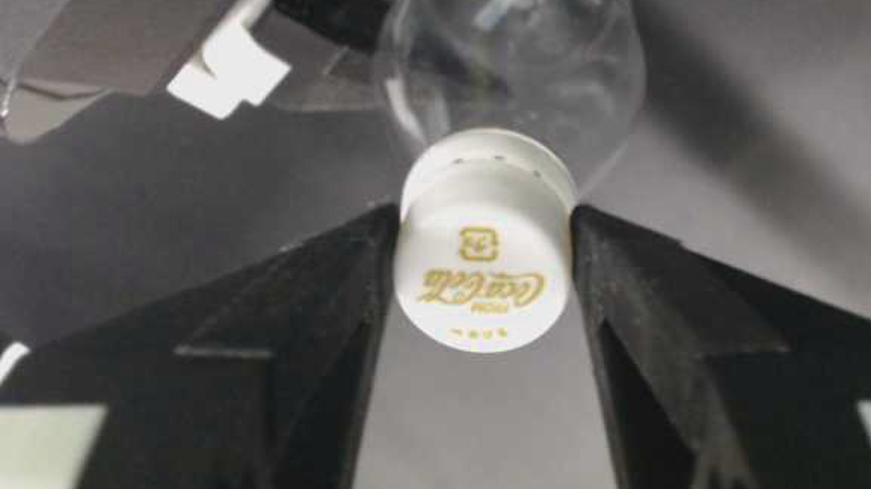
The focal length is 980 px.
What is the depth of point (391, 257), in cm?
15.9
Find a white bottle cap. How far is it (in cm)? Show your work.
Position in the image: (480, 273)
Opposite edges: (479, 350), (490, 129)
Span in pixels = sqrt((490 - 479)^2 + (350 - 129)^2) = 221 px
True span ≈ 4.0 cm
Distance = focal length * true span / span in pixels = 980 * 4.0 / 221 = 17.7 cm
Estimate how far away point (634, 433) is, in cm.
12.3
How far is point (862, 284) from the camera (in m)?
0.40
